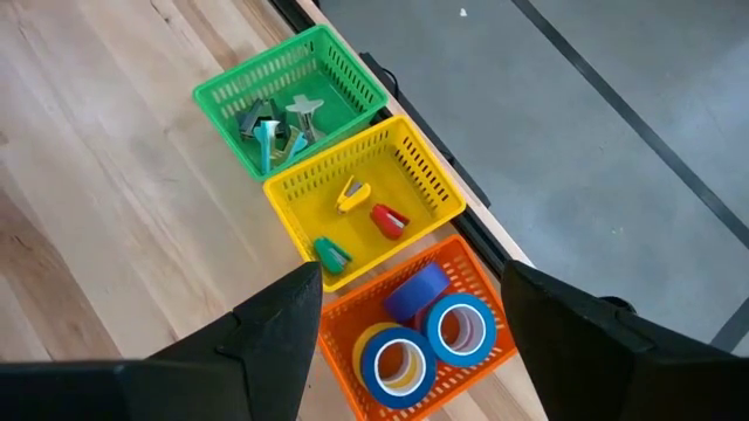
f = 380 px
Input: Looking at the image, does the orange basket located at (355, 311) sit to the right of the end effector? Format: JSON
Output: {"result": false}
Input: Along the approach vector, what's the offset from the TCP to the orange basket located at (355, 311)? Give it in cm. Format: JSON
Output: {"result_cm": 20.3}
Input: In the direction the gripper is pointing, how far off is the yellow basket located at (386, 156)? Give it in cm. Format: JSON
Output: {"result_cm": 31.3}
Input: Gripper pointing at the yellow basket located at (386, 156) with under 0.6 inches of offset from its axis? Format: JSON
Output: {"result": false}
